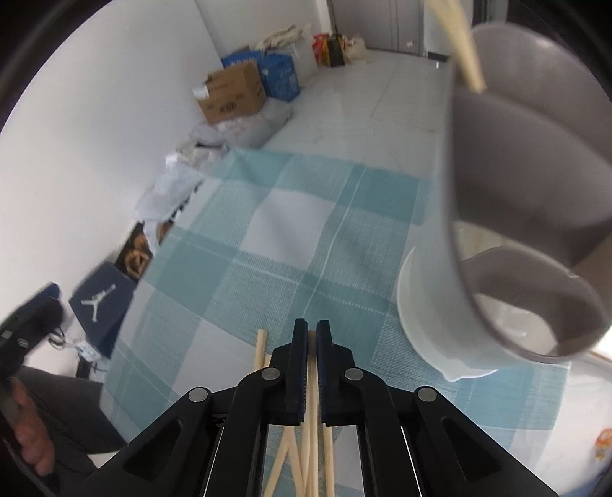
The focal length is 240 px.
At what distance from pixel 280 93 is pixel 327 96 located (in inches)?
10.35

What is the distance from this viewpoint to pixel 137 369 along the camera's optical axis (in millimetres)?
177

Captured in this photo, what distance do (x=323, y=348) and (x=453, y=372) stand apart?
10.3cm

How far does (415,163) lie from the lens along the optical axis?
76.1cm

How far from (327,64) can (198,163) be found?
1.276 m

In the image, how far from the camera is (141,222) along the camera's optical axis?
715mm

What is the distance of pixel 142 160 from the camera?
722mm

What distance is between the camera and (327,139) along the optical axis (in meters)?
0.886

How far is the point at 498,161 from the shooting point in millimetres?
66

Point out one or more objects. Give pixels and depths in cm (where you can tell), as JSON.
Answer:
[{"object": "teal checked tablecloth", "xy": [291, 237], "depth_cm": 21.0}, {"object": "chopstick", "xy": [464, 50]}]

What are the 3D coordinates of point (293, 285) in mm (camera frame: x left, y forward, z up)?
(15, 190, -16)

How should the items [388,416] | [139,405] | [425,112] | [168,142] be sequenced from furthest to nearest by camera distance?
[425,112], [168,142], [139,405], [388,416]

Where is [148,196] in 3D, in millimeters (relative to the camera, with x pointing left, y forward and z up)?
(619, 705, 262)

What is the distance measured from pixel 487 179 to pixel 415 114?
115.0cm

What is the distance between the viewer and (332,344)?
10.0 centimetres

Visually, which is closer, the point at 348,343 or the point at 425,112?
the point at 348,343

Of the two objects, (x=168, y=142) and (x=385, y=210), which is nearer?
(x=385, y=210)

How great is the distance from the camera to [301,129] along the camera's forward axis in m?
0.947
